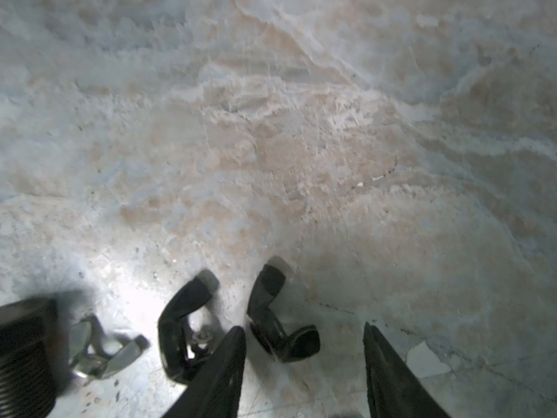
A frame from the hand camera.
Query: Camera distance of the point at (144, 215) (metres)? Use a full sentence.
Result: From the lens, the point at (144, 215) is about 0.103 m away.
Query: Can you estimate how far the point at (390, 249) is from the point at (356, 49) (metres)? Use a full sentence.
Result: A straight line from the point at (356, 49) to the point at (390, 249) would be 0.086 m long.
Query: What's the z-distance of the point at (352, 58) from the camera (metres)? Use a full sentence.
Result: The point at (352, 58) has a depth from the camera of 0.104 m.
